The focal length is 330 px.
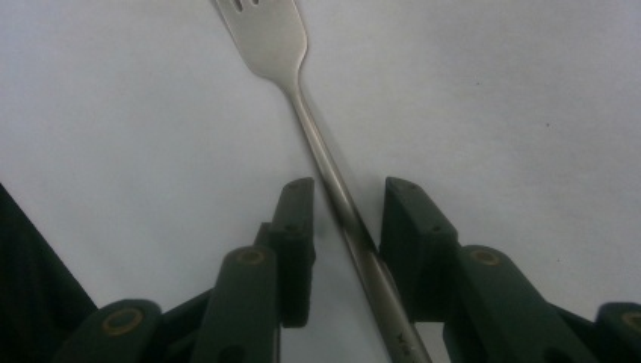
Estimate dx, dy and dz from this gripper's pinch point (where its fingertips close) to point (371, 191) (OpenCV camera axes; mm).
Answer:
(9, -3, 2)

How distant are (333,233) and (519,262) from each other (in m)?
0.066

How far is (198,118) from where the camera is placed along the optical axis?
11.4cm

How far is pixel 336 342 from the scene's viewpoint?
0.389ft

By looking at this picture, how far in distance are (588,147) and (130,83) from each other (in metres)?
0.159

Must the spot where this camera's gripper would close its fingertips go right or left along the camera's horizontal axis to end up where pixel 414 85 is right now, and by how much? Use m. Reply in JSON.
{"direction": "right", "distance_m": 0.023}

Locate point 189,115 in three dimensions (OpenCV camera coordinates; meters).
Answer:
(-0.045, -0.023, 0.114)

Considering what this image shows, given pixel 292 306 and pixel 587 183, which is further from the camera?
pixel 587 183

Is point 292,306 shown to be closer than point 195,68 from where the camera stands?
Yes

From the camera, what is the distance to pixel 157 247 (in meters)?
0.119

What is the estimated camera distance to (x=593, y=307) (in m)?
0.114

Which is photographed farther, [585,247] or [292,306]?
[585,247]

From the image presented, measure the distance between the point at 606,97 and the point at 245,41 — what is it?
122 millimetres

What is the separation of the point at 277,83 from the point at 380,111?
36 millimetres

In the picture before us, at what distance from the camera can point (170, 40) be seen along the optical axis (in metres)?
0.113

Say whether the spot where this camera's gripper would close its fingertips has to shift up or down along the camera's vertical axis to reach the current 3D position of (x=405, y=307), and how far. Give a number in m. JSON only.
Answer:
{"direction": "down", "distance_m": 0.024}

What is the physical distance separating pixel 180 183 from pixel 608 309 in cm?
11.8

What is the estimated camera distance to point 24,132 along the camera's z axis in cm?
11.8

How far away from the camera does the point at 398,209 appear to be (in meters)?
0.083

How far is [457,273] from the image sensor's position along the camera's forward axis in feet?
0.218

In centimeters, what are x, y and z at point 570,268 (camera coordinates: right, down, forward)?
(8.7, 3.0, 11.3)

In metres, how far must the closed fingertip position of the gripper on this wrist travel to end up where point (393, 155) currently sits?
0.023

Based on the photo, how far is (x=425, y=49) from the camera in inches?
4.34

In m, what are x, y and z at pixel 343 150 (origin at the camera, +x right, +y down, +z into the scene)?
(0.008, -0.011, 0.114)

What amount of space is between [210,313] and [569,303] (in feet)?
0.405
